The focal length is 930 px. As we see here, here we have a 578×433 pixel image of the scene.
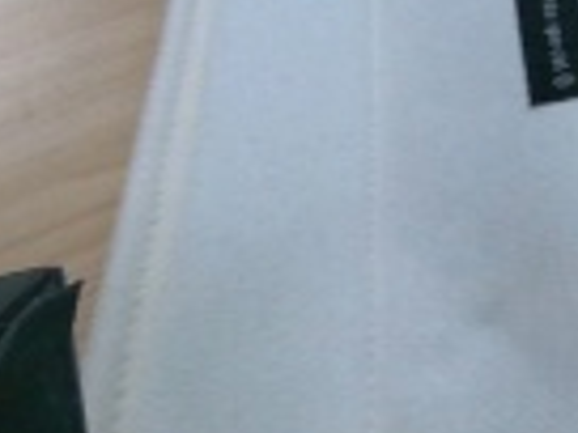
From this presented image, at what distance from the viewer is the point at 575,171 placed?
0.152m

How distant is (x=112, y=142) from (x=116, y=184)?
0.049 feet

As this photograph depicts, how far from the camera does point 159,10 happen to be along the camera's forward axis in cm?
27.6

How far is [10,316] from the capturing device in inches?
3.49

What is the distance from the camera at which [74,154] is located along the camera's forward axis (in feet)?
0.780

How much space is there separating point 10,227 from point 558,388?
13.9 centimetres

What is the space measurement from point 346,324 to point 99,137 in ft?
0.369

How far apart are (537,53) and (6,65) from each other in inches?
5.79

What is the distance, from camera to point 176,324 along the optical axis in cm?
14.9

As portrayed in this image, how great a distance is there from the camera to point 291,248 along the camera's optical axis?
161 mm

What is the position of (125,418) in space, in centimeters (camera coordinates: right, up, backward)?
(-2.3, -3.0, -13.7)

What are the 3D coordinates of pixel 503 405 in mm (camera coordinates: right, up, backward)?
(32, -28, -133)

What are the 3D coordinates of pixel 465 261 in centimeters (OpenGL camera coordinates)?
(3.0, -0.7, -15.2)

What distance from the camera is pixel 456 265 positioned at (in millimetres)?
153

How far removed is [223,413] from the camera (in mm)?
138

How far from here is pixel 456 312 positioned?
0.481 feet
